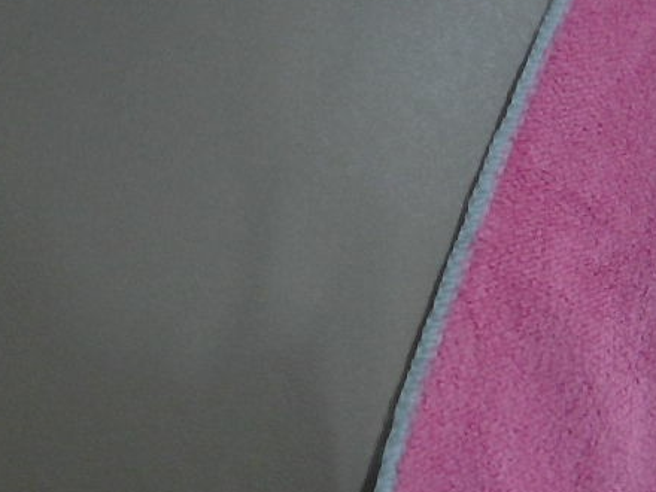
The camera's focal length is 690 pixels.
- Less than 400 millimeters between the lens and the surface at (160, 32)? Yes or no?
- Yes.
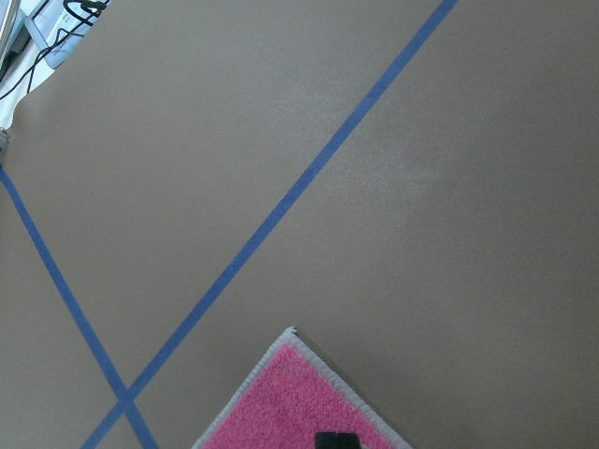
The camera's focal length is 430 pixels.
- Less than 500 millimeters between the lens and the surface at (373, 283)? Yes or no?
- Yes.
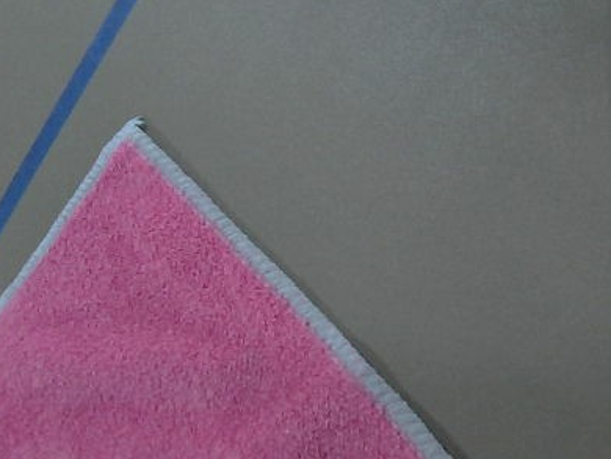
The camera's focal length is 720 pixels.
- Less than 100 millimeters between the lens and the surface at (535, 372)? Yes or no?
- No.
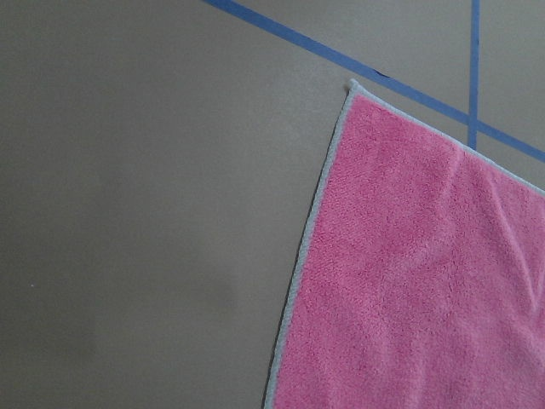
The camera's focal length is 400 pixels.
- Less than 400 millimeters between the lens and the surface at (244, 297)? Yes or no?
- Yes.
